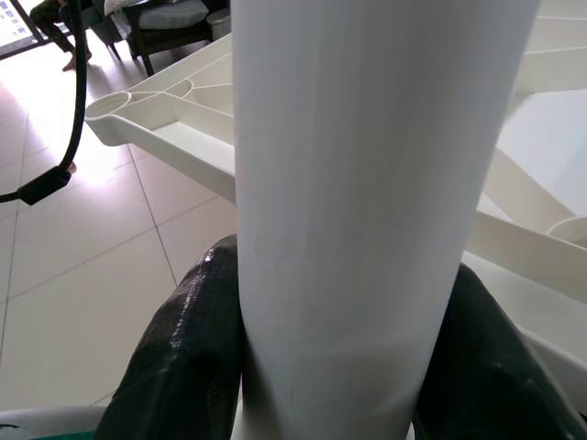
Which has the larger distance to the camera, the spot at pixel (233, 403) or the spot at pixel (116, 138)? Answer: spot at pixel (116, 138)
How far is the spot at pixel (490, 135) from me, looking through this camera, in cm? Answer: 5.5
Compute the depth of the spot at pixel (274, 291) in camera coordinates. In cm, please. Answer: 5.5
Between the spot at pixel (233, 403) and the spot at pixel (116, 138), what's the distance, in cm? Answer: 32.5
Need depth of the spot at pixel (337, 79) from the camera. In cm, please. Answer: 4.9
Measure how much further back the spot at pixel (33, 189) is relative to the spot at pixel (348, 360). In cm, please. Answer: 17.4
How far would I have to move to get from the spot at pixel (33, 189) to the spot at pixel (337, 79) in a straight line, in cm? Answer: 24.5
